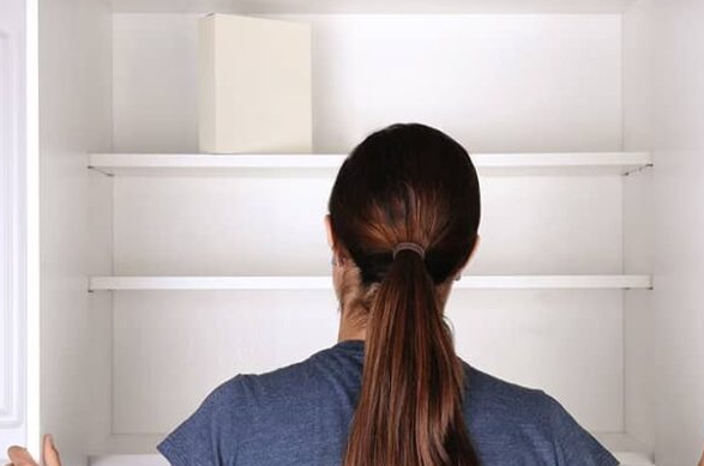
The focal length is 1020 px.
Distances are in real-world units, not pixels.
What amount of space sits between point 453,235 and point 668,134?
80 cm

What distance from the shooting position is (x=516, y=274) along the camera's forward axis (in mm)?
1984

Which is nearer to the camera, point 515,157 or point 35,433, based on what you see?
point 35,433

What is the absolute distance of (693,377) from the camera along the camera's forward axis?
153 centimetres

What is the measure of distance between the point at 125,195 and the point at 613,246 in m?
0.95

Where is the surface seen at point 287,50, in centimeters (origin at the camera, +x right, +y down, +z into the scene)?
(-11, -32, 178)

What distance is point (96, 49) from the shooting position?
1.85 meters

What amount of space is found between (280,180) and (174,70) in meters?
0.30

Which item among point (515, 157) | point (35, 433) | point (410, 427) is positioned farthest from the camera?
point (515, 157)

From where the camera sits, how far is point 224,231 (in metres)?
1.97

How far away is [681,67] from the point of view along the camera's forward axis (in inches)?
63.5

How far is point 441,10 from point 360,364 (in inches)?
42.8

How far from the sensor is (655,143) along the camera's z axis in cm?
176

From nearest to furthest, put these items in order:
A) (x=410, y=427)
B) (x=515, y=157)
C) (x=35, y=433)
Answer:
(x=410, y=427) < (x=35, y=433) < (x=515, y=157)

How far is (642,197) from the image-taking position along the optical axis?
72.8 inches

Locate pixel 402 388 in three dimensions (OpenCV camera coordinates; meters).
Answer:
(0.05, 0.15, 0.98)

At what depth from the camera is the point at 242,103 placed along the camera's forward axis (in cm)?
174

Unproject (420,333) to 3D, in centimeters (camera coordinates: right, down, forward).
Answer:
(7, 10, 99)

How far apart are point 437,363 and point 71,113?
881 mm

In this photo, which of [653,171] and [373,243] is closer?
[373,243]

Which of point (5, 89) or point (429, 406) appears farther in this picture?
point (5, 89)

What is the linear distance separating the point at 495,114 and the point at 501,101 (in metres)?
0.03

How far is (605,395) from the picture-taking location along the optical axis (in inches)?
77.7
